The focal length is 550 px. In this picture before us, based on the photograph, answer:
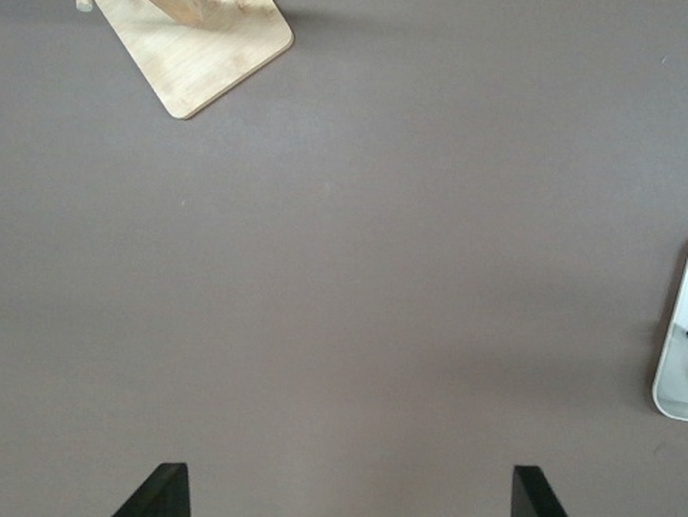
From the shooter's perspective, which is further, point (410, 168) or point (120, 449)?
point (120, 449)

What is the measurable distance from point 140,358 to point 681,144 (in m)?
0.662

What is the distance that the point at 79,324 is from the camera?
671 millimetres

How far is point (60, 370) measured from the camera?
0.680 metres

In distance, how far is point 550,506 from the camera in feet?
0.391

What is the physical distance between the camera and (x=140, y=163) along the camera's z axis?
2.104ft

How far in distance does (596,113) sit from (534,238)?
147mm

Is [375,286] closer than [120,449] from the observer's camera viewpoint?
Yes

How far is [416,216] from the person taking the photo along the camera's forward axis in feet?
2.007

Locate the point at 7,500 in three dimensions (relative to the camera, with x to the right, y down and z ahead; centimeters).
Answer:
(-42.7, 30.9, 70.8)

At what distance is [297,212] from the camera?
24.67 inches

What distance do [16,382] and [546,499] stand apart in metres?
0.727

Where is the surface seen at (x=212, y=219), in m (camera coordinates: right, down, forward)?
(-0.148, -0.043, 0.639)

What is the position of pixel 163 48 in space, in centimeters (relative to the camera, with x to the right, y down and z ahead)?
(-19.3, -22.5, 61.5)

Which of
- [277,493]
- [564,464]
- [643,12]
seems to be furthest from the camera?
[277,493]

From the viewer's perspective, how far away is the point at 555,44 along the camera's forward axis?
0.576 metres

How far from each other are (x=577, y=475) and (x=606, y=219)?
1.001 ft

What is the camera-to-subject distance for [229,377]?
0.657 m

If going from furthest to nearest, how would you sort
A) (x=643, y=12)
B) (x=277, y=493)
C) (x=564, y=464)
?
(x=277, y=493) > (x=564, y=464) > (x=643, y=12)

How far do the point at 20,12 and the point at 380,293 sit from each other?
1.644 ft

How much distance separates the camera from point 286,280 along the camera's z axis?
2.089 ft

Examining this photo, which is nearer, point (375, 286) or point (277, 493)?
point (375, 286)

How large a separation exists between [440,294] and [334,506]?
29.5 centimetres
